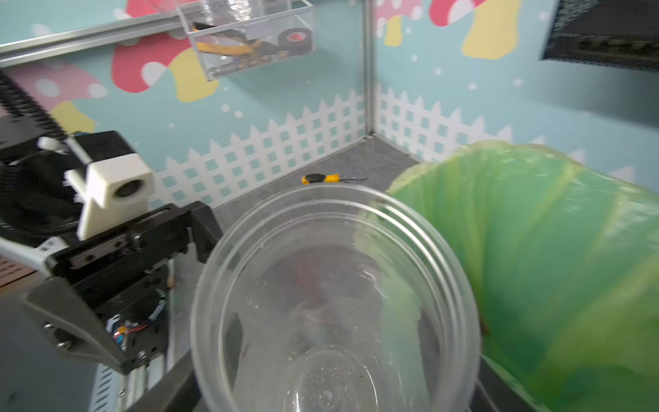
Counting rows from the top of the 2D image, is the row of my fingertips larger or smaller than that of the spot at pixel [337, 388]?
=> smaller
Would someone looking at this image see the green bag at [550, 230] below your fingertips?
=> no
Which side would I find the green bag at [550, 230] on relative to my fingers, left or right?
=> right
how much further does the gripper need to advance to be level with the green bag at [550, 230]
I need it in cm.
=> 14.6
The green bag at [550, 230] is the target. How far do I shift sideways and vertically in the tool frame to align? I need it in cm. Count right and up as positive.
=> 24.1, -5.0
